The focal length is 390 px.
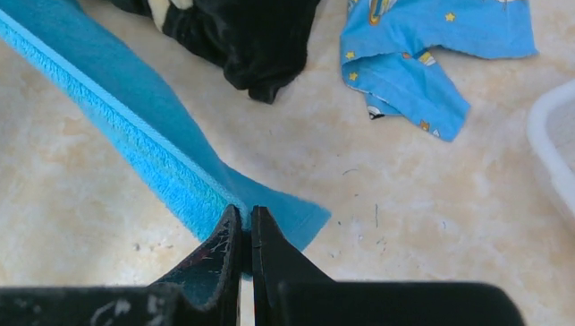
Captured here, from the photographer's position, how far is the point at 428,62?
0.448 meters

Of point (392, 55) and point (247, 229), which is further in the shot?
point (392, 55)

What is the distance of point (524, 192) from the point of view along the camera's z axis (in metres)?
0.397

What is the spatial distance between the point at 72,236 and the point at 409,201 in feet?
1.292

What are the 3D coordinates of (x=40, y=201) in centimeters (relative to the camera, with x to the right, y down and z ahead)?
(-32.0, 4.9, 47.8)

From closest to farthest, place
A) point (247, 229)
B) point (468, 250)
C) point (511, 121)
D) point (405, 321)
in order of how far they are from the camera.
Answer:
1. point (405, 321)
2. point (247, 229)
3. point (468, 250)
4. point (511, 121)

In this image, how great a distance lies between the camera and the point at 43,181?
1.593 feet

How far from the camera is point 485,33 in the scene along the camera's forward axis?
17.78 inches

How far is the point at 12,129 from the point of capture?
1.711 feet

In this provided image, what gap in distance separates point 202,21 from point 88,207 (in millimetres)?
265

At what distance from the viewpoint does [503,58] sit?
44.3 cm

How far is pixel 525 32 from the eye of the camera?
447mm

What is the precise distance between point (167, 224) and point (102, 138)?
0.511 feet

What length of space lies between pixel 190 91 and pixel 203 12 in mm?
107

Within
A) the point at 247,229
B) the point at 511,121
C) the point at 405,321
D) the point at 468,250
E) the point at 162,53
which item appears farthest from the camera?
the point at 162,53

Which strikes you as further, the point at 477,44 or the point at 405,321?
the point at 477,44

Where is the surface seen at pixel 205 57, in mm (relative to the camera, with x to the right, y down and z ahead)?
(-100, -127, 459)

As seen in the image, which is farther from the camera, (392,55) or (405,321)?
(392,55)

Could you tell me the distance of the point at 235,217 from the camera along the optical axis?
4.96 inches

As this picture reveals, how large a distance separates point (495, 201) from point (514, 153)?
0.184 ft

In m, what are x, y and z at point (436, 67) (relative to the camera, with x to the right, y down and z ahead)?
(0.166, -0.107, 0.442)

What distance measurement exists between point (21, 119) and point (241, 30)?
35.7 cm

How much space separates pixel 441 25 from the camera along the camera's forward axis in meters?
0.459
